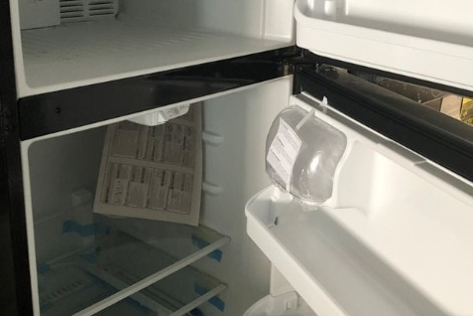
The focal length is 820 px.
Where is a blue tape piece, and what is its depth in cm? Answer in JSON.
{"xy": [83, 228], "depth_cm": 191.2}
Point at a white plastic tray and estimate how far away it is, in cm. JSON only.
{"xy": [363, 302], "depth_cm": 133.5}
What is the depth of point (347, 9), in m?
1.389
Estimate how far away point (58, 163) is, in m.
1.899
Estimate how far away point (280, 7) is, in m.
1.568
